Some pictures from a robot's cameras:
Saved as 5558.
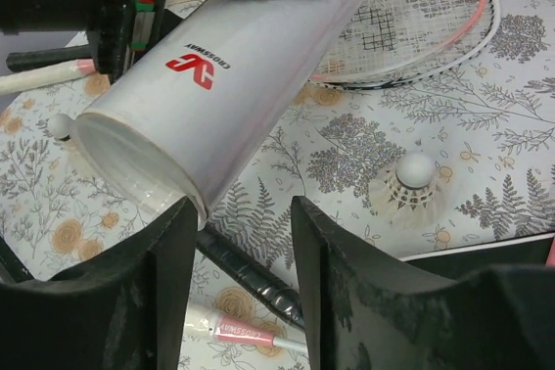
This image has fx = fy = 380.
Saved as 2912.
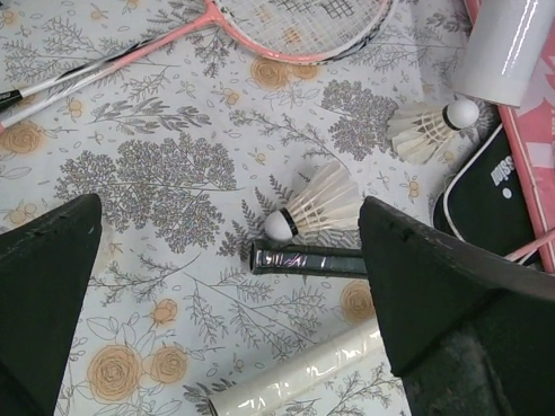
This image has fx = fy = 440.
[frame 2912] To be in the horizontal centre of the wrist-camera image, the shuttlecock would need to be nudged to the left.
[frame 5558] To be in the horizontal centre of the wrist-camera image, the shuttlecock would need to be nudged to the left.
